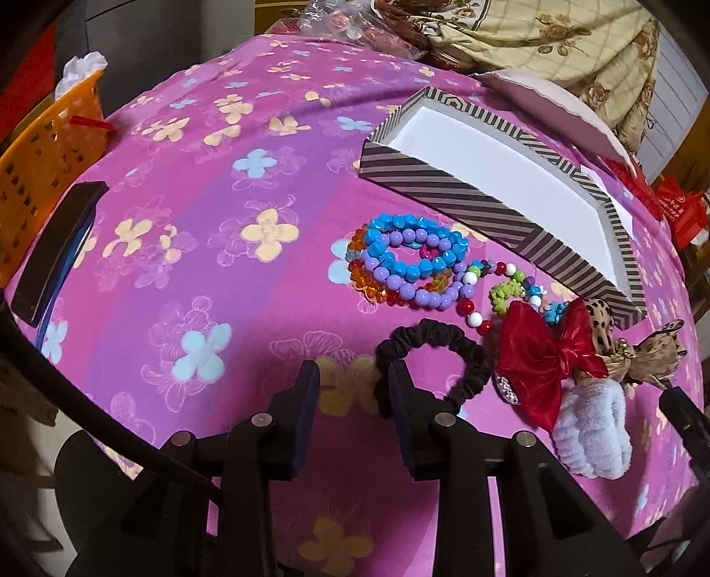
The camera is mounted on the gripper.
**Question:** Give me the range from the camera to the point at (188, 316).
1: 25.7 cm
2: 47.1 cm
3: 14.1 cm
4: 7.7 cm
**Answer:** 3

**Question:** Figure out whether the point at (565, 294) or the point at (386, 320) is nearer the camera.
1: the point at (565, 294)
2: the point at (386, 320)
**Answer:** 2

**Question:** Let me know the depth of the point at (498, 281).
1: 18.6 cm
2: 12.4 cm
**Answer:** 1

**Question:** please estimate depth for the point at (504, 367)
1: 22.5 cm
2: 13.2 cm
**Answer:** 2

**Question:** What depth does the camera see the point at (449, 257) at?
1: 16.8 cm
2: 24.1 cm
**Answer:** 1

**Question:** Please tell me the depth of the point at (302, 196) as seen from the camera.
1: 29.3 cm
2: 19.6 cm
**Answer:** 2

